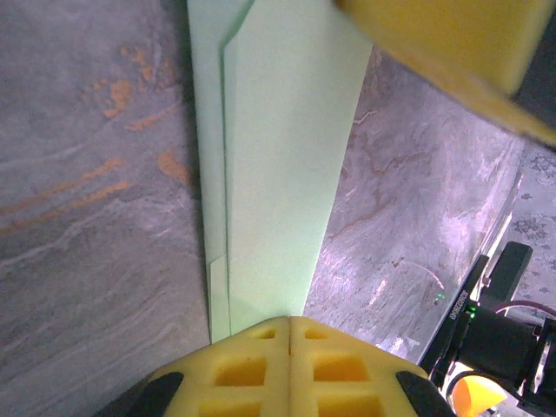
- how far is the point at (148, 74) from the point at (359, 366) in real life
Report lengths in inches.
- ~2.6 in
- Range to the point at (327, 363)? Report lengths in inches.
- ~2.8 in
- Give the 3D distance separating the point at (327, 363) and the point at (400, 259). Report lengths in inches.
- ~4.1 in
